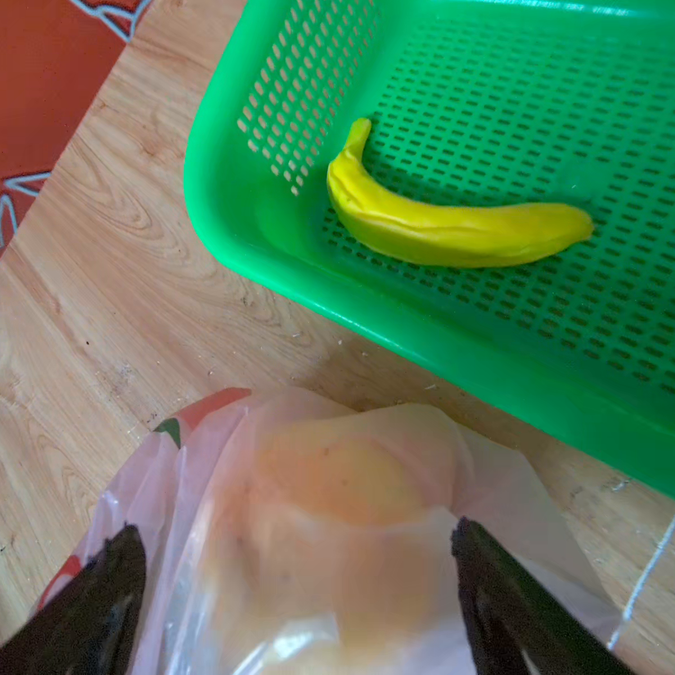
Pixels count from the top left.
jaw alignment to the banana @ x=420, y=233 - Right by 7 centimeters, up by 4 centimeters.
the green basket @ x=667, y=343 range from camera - 19 centimeters.
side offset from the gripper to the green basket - Right by 19 centimeters.
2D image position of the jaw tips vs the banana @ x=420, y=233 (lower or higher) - Lower.
